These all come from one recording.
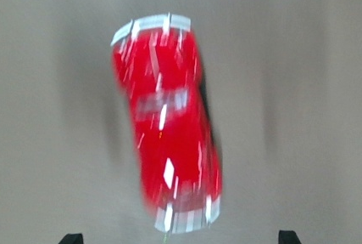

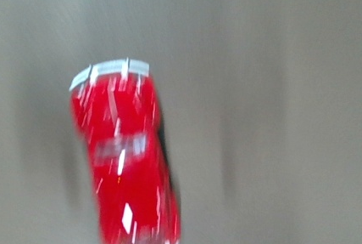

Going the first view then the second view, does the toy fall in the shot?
yes
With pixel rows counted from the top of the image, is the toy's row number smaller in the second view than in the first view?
no
